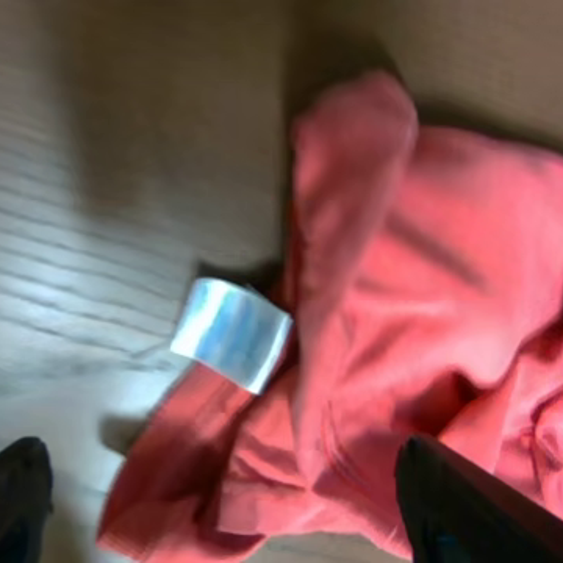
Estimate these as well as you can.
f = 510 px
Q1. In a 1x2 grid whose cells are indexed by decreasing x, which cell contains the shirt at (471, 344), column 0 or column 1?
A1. Column 0.

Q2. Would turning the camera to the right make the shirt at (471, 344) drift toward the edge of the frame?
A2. No.

